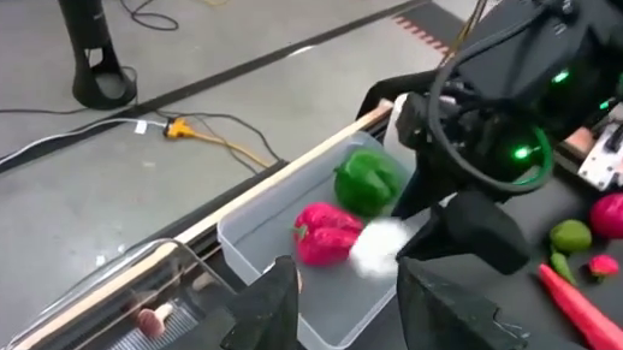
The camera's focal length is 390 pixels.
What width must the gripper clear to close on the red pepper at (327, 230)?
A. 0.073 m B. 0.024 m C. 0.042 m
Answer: A
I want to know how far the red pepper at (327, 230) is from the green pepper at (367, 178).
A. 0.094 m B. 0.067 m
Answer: A
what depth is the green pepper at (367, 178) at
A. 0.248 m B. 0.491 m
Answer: B
